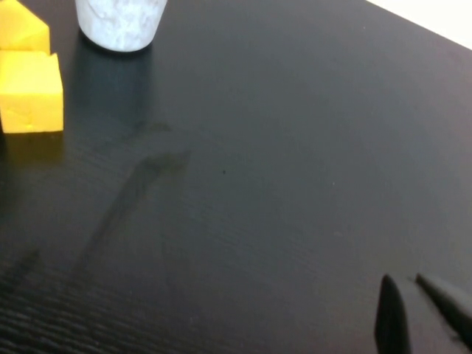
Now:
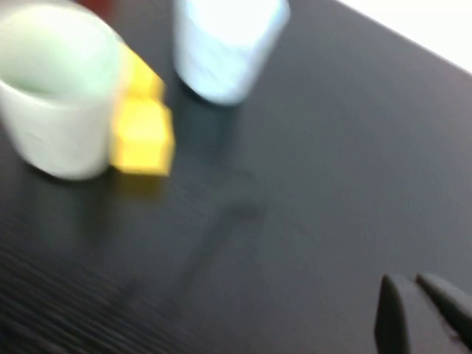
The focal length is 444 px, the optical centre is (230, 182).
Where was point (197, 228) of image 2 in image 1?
[106, 188]
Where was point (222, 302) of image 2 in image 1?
[140, 264]
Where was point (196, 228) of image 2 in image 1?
[105, 188]
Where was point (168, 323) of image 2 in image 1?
[78, 294]
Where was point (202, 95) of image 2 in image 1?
[101, 44]
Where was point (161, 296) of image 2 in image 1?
[67, 265]
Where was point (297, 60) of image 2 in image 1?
[207, 3]
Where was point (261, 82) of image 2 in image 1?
[169, 28]
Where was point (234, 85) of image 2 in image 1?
[136, 29]
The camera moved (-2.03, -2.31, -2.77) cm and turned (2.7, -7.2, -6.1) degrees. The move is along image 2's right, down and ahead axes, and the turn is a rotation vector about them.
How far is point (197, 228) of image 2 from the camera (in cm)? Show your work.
Same point in image 1: (106, 188)
Lens distortion: small
Without the rotation = (106, 188) rotated by (-2.7, 7.2, 6.1) degrees = (163, 199)
Disparity in x = 163 - 197 = -34 px
Pixels from centre = 163 - 230 = -67 px
Depth = (focal length × move right - pixels from centre × move ahead) / disparity = (444 × (-2.03) - (-67) × (-2.77)) / (-34) = (-901.32 - 185.59) / (-34) = -1086.91 / (-34) = 32.0 cm
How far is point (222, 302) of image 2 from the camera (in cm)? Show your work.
Same point in image 1: (140, 264)
Lens distortion: small
Without the rotation = (140, 264) rotated by (-2.7, 7.2, 6.1) degrees = (187, 277)
Disparity in x = 187 - 222 = -35 px
Pixels from centre = 187 - 230 = -43 px
Depth = (focal length × move right - pixels from centre × move ahead) / disparity = (444 × (-2.03) - (-43) × (-2.77)) / (-35) = (-901.32 - 119.11) / (-35) = -1020.43 / (-35) = 29.2 cm
